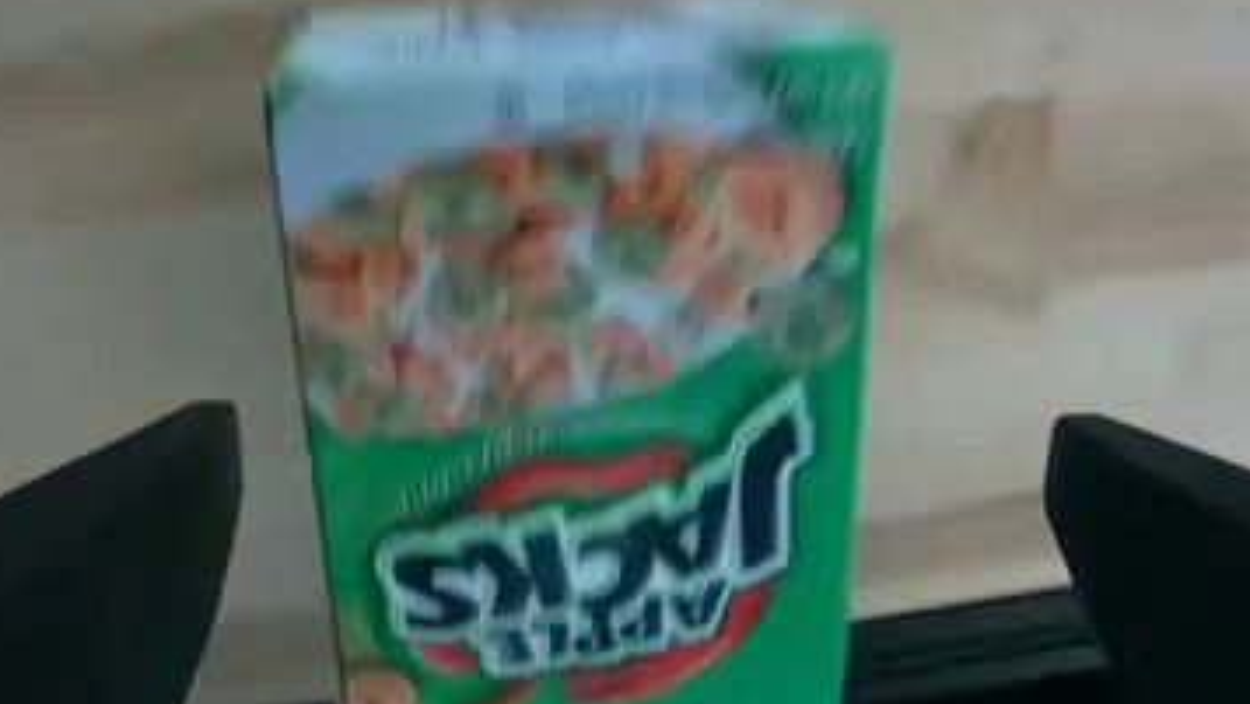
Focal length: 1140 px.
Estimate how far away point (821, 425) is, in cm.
15.3
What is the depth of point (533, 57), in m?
0.14
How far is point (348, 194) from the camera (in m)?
0.14
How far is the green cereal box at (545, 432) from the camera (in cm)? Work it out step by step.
Physical size ≈ 7.5 cm
Endpoints: (304, 443), (864, 419)
Size in pixels = sqrt((864 - 304)^2 + (443 - 419)^2) = 561 px
Distance from the camera = focal length * physical size / size in pixels = 1140 * 7.5 / 561 = 15.2 cm
